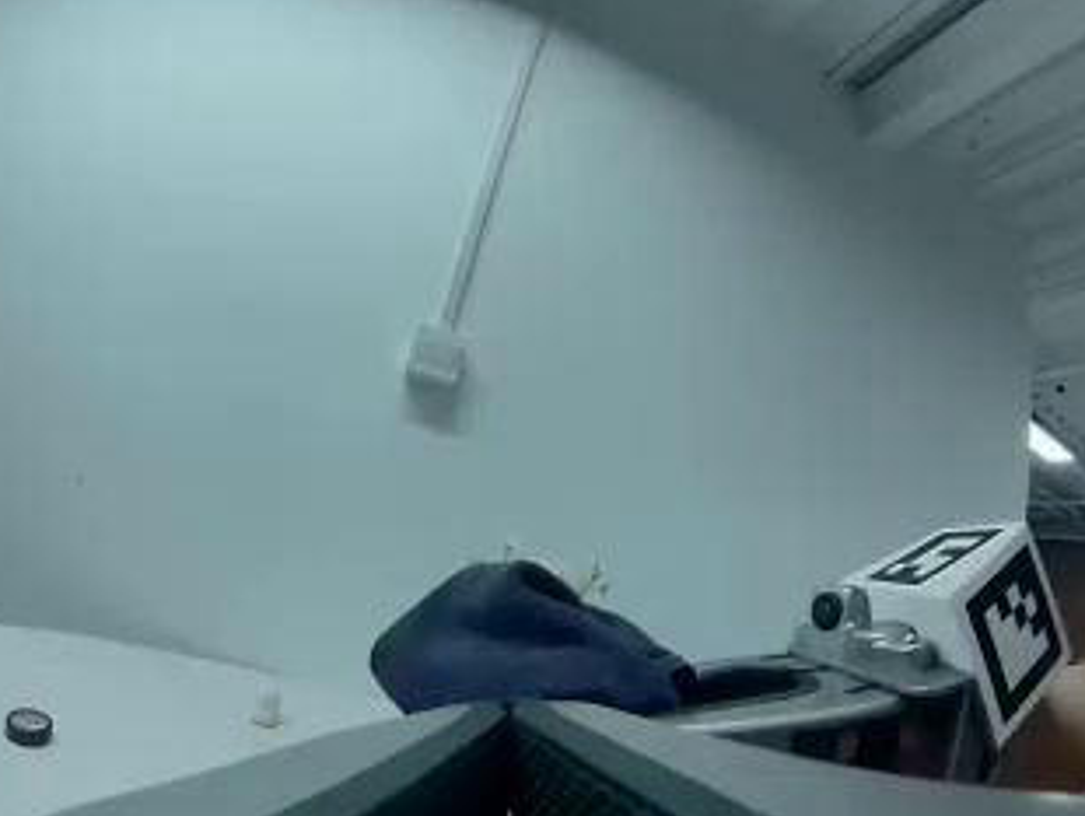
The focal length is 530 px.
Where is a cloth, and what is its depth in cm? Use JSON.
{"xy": [495, 628], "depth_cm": 19.7}
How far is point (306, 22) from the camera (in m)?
0.87
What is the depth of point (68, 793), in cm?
35.2
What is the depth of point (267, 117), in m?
0.84
